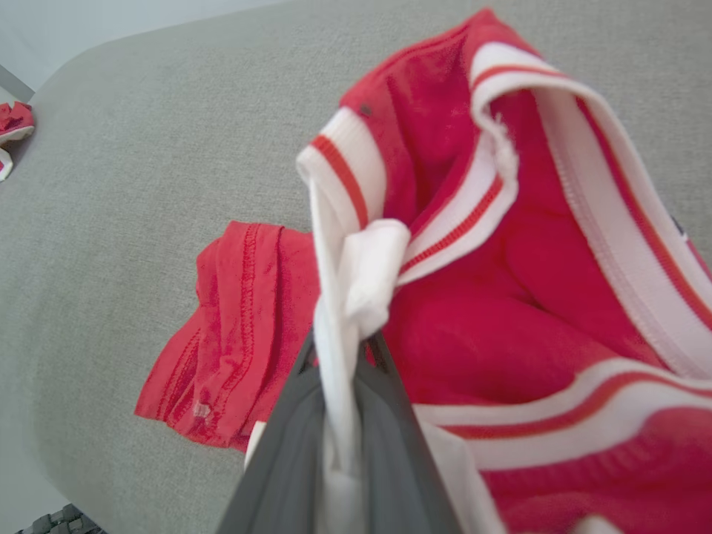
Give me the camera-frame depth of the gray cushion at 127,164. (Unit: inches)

approx. 12.7 inches

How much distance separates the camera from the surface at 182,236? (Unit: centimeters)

approx. 25.9 centimeters

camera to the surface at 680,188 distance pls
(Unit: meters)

approx. 0.159 meters

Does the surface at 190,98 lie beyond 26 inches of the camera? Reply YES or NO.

NO

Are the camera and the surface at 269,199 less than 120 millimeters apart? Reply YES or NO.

NO

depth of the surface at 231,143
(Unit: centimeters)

approx. 28.2 centimeters

